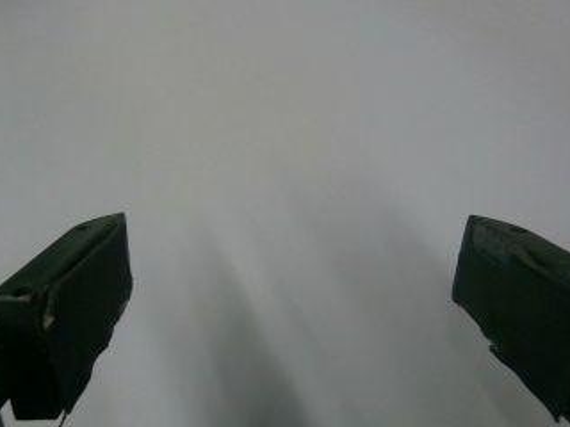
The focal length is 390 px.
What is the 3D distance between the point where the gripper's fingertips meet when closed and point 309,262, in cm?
6.4

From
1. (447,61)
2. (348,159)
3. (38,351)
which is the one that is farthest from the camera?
(447,61)

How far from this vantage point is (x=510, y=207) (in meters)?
0.189

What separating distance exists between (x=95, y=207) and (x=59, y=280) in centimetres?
13.9

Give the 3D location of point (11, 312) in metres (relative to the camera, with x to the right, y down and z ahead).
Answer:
(-0.044, 0.016, 0.058)

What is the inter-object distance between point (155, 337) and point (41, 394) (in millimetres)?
96

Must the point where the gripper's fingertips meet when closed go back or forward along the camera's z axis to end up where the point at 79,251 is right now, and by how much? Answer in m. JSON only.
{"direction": "back", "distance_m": 0.041}

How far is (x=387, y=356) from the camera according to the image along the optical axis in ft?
0.501

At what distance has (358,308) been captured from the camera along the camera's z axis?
16.3 cm

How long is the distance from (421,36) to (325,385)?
0.743 ft

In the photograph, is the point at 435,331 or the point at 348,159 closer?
the point at 435,331

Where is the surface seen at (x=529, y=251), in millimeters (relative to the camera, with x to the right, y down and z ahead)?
(47, 7, 78)

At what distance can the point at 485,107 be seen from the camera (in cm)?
22.5

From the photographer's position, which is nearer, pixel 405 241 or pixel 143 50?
pixel 405 241

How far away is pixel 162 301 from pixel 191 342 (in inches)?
0.88

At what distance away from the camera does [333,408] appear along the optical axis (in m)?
0.143

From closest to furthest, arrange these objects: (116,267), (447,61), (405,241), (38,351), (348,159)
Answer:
(38,351) → (116,267) → (405,241) → (348,159) → (447,61)

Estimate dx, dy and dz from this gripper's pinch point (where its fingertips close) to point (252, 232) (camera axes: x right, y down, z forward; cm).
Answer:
(-1.5, 0.2, 6.9)

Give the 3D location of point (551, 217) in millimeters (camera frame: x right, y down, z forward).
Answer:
(121, 2, 186)

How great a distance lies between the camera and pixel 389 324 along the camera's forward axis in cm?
15.9

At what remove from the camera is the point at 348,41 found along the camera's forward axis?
0.259 metres

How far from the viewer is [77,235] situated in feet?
0.255

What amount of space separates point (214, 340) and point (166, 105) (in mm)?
144

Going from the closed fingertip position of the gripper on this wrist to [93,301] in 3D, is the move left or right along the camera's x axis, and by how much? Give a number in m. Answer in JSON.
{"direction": "left", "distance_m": 0.037}

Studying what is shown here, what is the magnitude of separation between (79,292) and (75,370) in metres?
0.014

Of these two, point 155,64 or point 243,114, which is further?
point 155,64

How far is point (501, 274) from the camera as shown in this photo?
0.272 ft
